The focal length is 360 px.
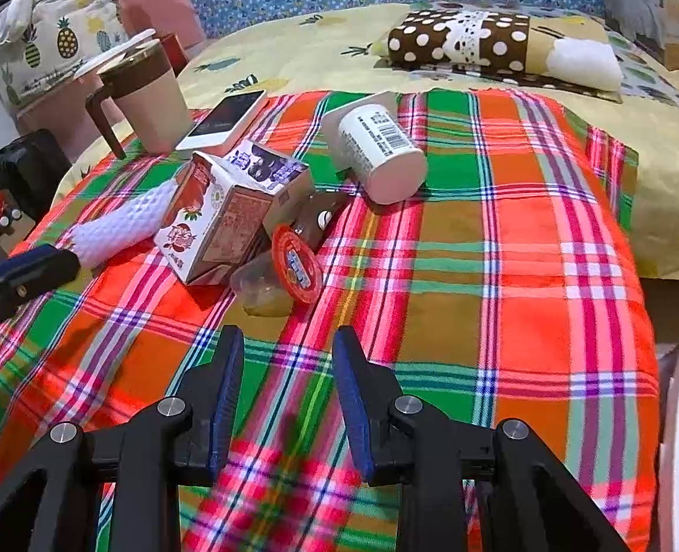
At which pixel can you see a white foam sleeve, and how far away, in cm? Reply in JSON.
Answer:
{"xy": [122, 226], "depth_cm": 24.8}

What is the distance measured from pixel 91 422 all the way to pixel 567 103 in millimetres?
719

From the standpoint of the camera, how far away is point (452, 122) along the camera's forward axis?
30.1cm

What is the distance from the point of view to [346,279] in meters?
0.218

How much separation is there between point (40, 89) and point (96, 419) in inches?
44.07

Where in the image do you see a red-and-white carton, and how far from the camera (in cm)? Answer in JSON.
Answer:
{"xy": [210, 229], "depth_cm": 19.5}

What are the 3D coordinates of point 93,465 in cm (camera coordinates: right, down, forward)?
(-5.2, 4.4, 5.8)

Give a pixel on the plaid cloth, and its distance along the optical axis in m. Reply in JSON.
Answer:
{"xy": [498, 270], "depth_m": 0.198}

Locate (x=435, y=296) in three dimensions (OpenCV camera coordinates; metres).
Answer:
(0.054, 0.012, 0.198)

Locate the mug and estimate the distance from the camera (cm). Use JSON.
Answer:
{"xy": [149, 105], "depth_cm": 34.1}

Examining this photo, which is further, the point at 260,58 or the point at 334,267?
the point at 260,58

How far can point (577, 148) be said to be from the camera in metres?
0.268

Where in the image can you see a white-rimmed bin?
(675, 423)

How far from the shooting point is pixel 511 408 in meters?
0.150

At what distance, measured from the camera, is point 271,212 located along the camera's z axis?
9.36 inches

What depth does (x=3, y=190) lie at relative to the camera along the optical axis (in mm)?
765

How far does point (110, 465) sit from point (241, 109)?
0.424m

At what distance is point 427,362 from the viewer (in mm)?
174

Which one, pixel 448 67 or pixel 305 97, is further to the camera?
pixel 448 67

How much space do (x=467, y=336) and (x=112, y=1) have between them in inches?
53.61

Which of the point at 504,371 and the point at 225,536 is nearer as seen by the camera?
the point at 225,536

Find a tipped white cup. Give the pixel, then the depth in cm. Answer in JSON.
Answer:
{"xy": [378, 149], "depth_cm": 22.5}

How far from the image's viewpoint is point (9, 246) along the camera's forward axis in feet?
2.469
